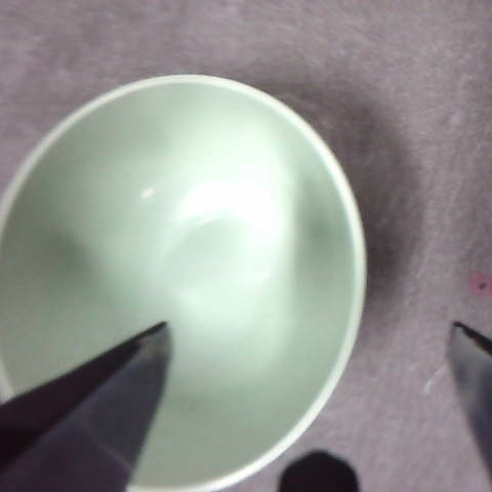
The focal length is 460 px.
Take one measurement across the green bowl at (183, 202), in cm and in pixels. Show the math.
True span ≈ 12.3 cm
Edge pixels: (21, 167), (334, 385)
Span in the image = √((334 - 21)² + (385 - 167)²) = 381 px
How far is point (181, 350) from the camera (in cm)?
20.1
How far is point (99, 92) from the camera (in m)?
0.23
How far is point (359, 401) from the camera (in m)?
0.19
